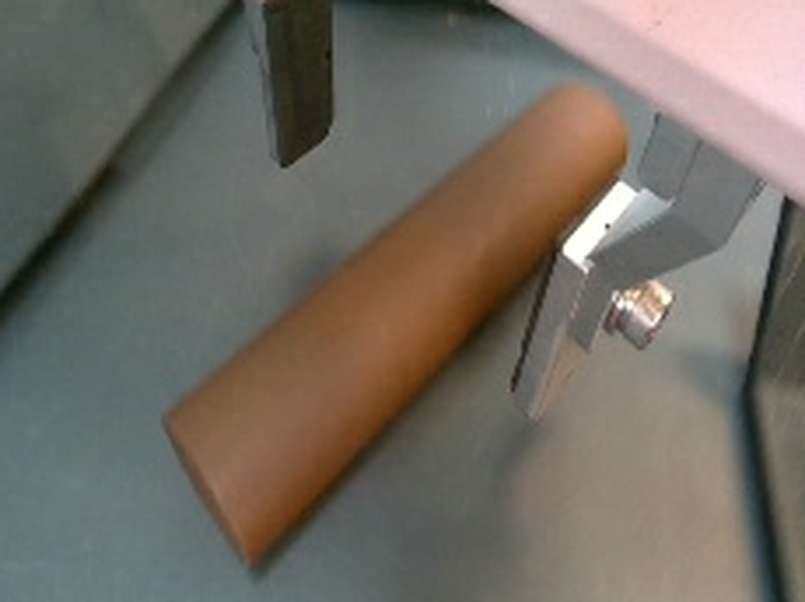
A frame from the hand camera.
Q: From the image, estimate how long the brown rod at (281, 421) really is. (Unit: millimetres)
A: 148
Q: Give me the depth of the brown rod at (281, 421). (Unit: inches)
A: 4.6
